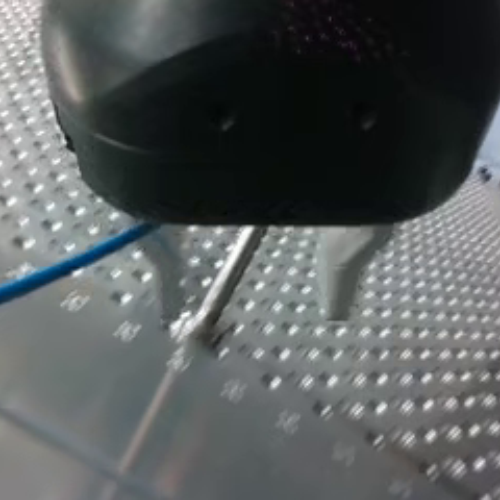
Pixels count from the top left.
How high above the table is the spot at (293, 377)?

Its height is 0.000 m.

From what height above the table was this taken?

The camera is at 0.120 m.

